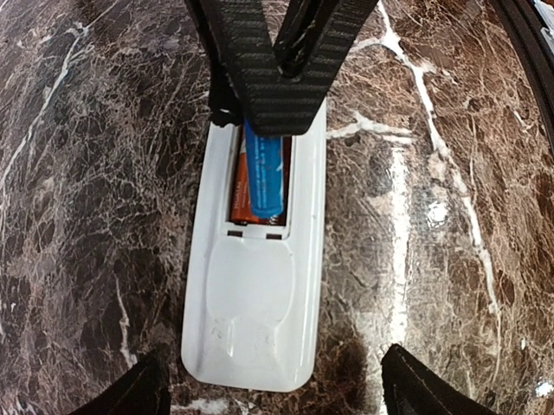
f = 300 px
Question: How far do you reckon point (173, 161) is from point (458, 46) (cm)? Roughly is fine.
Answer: It's about 19 centimetres.

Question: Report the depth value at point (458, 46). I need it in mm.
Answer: Approximately 148 millimetres.

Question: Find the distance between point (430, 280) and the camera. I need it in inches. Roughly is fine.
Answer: Estimated at 4 inches.

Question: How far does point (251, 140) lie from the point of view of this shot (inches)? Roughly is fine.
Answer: 3 inches from the camera.

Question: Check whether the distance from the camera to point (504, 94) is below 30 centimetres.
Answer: yes

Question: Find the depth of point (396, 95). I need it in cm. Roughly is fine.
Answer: It's 14 centimetres away.

